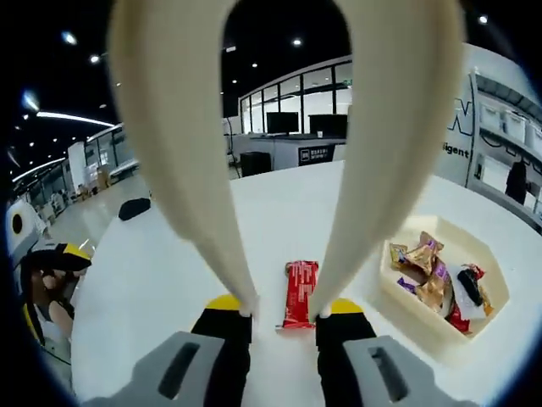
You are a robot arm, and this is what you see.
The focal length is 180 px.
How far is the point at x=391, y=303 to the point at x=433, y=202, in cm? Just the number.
38
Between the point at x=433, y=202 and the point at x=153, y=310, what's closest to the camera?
point at x=153, y=310
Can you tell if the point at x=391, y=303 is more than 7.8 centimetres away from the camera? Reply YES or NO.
YES
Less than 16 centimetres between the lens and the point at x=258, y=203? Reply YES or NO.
NO
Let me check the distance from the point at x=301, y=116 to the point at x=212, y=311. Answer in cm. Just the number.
425
